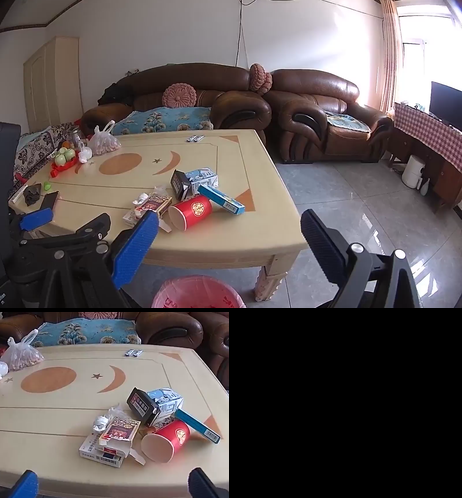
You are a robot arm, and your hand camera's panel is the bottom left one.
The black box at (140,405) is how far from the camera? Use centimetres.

The camera is separated from the black box at (140,405) by 44.4 centimetres.

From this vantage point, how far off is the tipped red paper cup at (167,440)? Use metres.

The range from the camera to the tipped red paper cup at (167,440) is 0.308 metres.

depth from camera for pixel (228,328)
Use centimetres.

Measured from the camera, pixel (228,328) is 115.6 centimetres away.

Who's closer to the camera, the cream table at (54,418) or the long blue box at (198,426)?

Of the long blue box at (198,426) and the cream table at (54,418), the one nearer the lens is the long blue box.

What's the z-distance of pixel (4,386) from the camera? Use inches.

Pixel (4,386) lies at roughly 24.4 inches from the camera.

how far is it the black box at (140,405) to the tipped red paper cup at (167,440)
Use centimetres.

The real-world distance between the black box at (140,405) and the tipped red paper cup at (167,440) is approximately 15.1 centimetres.

